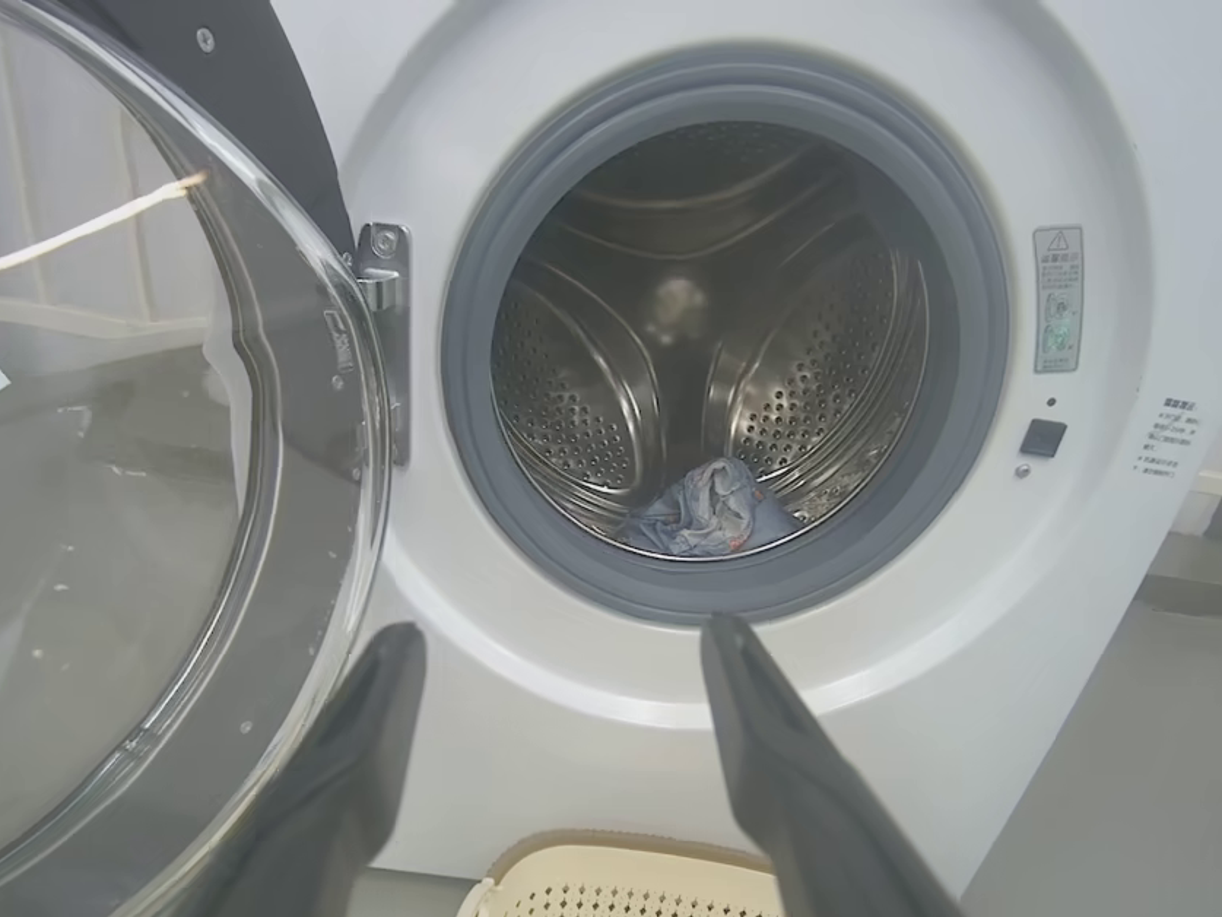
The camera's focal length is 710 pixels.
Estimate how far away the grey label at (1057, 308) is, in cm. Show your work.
Real size: about 7.9 cm
Endpoints: (1057, 227), (1057, 373)
Apparent size = 373 - 227 = 146 px
Distance from the camera = focal length * real size / apparent size = 710 * 7.9 / 146 = 38.4 cm
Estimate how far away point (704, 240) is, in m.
0.615
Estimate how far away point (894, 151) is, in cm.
34.5
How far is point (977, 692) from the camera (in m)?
0.468
